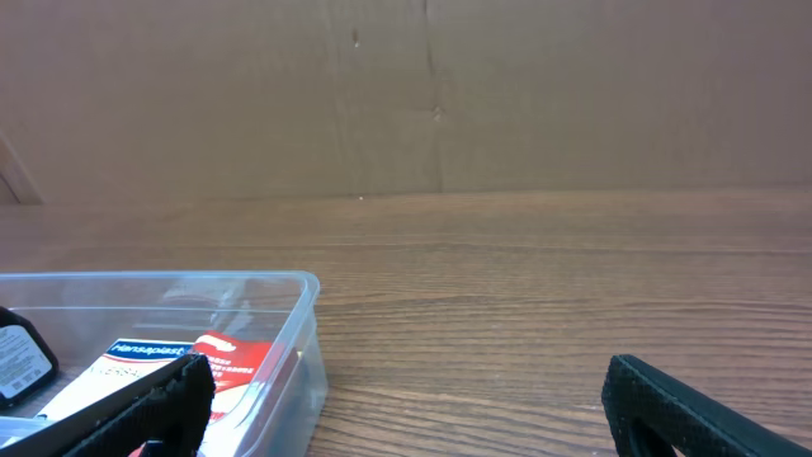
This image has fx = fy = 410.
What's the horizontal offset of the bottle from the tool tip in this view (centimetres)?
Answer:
32 to the left
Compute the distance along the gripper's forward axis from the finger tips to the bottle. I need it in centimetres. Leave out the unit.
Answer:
19
